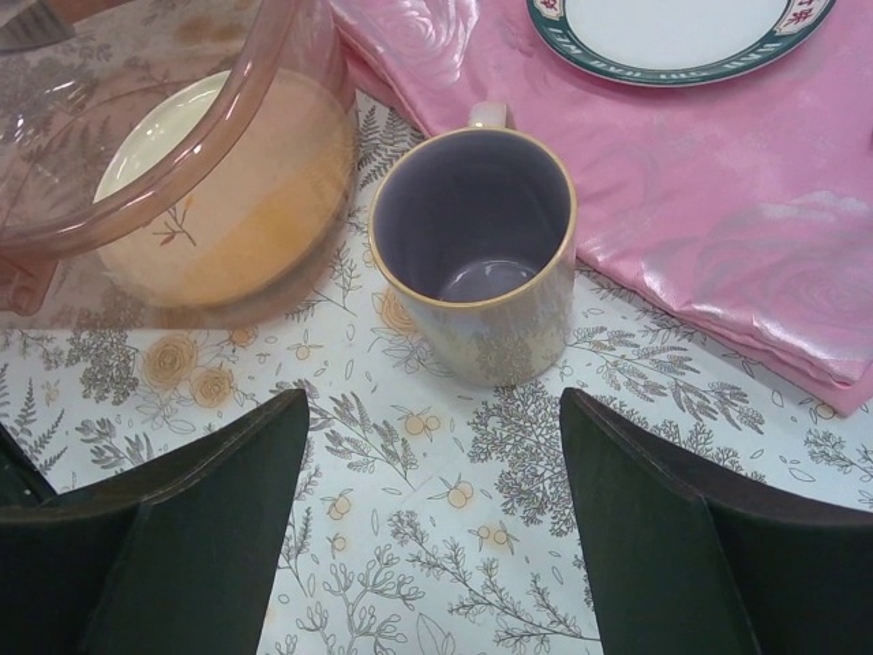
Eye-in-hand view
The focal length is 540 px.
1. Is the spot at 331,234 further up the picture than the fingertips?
Yes.
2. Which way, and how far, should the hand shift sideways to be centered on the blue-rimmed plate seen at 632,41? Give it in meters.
0.134 m right.
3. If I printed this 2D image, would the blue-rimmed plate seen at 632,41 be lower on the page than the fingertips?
No.
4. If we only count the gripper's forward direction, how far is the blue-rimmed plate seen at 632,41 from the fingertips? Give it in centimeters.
Approx. 30.7 cm.
